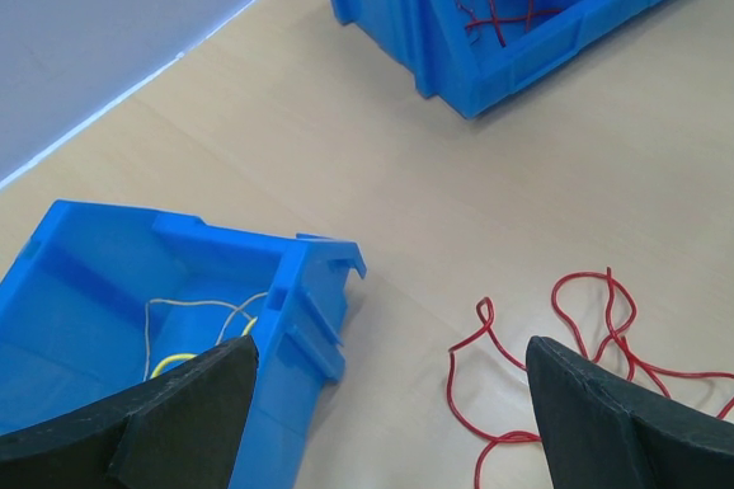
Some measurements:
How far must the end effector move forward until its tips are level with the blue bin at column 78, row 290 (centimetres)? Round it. roughly 10 cm
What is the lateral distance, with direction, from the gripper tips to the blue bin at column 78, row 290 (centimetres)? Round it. left: 18 cm
